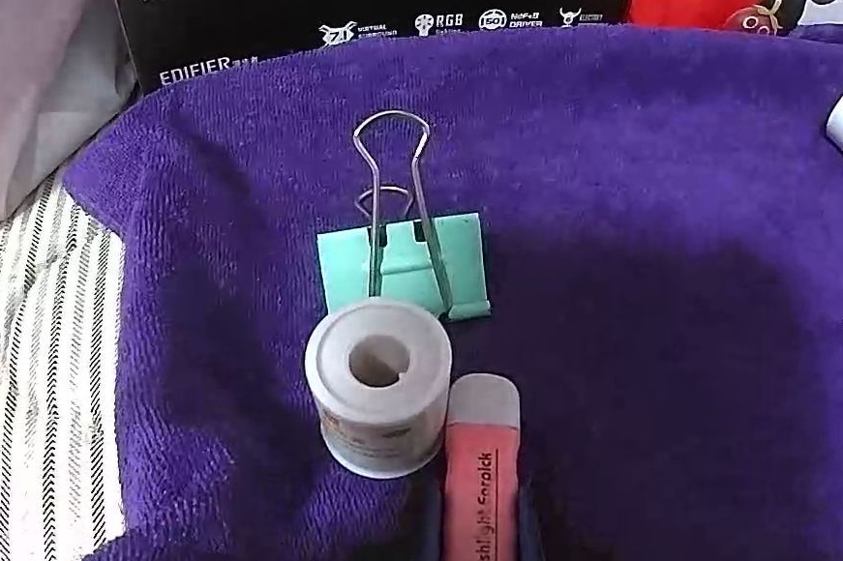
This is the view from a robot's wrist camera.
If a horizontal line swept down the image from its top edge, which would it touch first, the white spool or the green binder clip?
the green binder clip
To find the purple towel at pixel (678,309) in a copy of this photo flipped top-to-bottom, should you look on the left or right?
right
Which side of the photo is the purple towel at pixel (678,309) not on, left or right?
left
